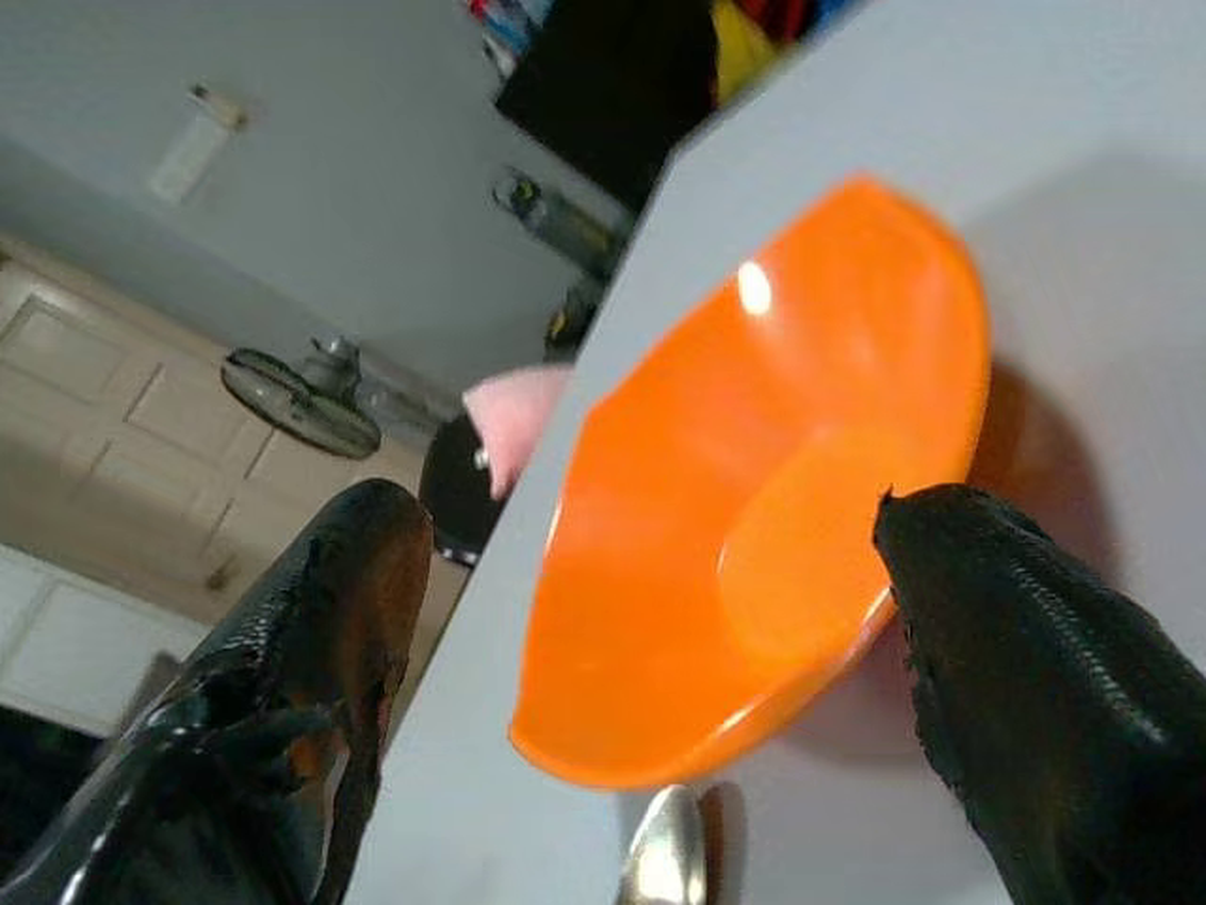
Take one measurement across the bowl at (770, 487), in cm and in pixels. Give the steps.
Physical size: about 19.4 cm
Edges: (514, 744), (976, 282)
Apparent size = sqrt((976 - 514)^2 + (744 - 282)^2) = 653 px
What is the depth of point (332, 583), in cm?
7.3
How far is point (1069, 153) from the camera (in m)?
0.260
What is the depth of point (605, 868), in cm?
29.1
